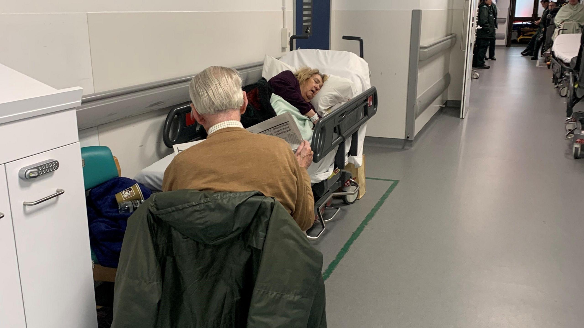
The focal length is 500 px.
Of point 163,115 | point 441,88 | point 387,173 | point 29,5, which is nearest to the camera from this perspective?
point 29,5

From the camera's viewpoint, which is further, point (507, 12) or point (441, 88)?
point (507, 12)

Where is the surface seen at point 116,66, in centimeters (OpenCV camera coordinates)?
(-86, -48, 248)

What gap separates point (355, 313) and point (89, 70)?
1.68 metres

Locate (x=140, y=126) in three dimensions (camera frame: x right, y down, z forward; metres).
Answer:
(-0.82, -0.20, 2.71)

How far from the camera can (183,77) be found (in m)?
2.88

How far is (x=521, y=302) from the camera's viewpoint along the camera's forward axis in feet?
7.97

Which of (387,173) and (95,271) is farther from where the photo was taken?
(387,173)

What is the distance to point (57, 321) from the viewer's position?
1.60 m

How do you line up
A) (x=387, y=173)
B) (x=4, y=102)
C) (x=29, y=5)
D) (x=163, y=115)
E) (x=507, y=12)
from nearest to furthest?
1. (x=4, y=102)
2. (x=29, y=5)
3. (x=163, y=115)
4. (x=387, y=173)
5. (x=507, y=12)

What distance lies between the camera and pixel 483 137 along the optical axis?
18.2 ft

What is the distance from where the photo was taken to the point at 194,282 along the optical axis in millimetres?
1451

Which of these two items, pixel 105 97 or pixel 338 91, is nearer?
pixel 105 97

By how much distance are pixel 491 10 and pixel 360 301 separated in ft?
34.8

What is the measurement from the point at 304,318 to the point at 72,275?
0.79 m

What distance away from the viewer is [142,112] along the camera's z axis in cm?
263

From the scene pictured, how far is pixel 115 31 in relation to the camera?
2443 mm

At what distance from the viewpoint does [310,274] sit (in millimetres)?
1410

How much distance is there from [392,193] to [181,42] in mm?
1971

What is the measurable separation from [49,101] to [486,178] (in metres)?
3.57

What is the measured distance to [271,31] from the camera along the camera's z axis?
388 centimetres

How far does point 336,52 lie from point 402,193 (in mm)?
1194

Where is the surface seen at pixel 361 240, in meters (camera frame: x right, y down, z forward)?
(0.43, 0.47, 3.12)
